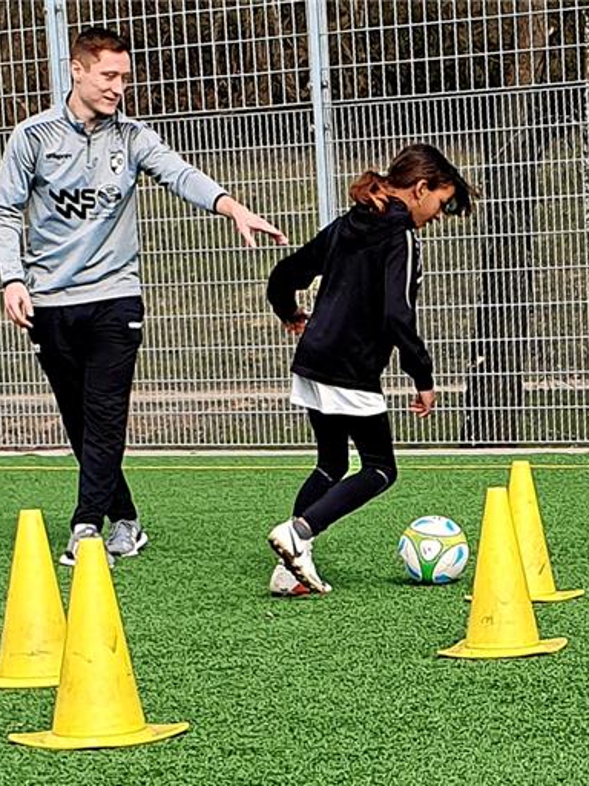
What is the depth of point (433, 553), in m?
10.971
